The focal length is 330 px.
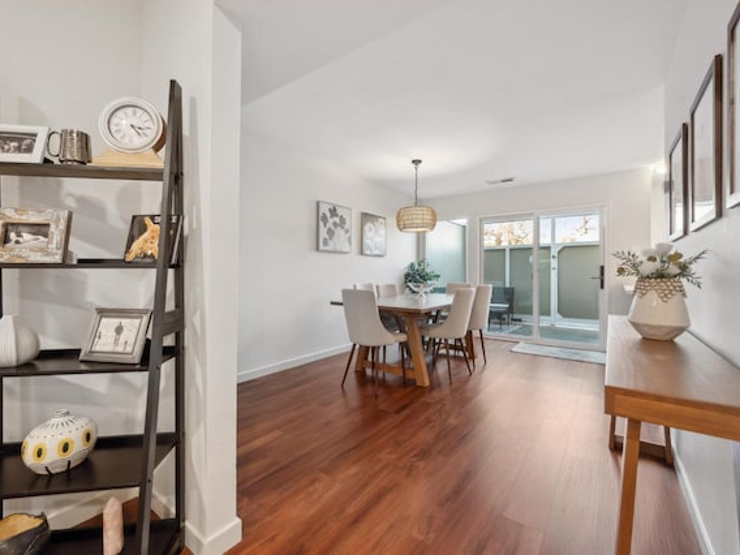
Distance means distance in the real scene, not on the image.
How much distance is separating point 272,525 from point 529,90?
331cm

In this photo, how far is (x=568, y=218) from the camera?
5037 millimetres

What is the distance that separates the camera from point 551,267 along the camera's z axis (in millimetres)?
5170

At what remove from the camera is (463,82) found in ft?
8.25

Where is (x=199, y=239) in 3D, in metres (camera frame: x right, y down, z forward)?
(-0.66, -0.15, 1.27)

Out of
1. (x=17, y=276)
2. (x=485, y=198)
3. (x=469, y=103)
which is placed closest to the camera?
(x=17, y=276)

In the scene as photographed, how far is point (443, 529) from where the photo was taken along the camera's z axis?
143cm

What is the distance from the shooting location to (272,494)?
166 cm

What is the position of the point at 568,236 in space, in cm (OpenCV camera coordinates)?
(304, -63, 503)

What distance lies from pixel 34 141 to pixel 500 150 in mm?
3979

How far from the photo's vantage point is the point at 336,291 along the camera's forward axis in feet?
14.9

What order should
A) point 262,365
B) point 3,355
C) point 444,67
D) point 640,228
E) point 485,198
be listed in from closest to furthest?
point 3,355 < point 444,67 < point 262,365 < point 640,228 < point 485,198

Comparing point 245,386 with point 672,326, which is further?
point 245,386

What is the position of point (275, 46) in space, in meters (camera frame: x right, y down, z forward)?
(-0.46, -1.13, 1.61)

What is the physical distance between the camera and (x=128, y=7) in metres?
1.52

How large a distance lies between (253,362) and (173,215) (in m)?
2.49

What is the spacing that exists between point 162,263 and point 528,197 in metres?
5.49

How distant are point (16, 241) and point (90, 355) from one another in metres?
0.42

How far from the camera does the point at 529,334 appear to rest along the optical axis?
17.5 ft

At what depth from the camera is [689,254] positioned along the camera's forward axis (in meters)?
1.62

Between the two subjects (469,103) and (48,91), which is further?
(469,103)

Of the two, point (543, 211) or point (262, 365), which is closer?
point (262, 365)

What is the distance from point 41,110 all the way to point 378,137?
9.23 feet
